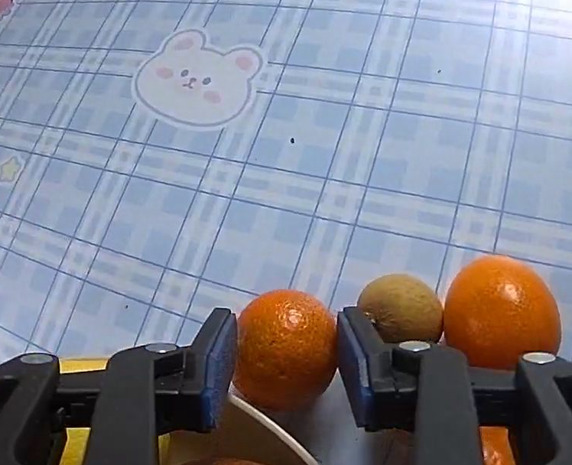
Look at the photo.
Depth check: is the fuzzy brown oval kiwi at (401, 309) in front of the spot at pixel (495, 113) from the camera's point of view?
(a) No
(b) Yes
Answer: (b) Yes
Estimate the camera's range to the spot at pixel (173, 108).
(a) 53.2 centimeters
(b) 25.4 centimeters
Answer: (b) 25.4 centimeters
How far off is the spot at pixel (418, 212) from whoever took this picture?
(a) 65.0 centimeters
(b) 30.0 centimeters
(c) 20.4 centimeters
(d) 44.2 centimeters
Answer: (c) 20.4 centimeters
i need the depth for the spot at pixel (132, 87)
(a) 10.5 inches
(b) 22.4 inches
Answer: (a) 10.5 inches
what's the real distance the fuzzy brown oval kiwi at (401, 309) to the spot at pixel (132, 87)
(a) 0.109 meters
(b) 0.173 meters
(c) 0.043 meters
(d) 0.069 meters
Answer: (b) 0.173 meters
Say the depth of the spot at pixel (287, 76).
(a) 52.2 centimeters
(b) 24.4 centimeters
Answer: (b) 24.4 centimeters
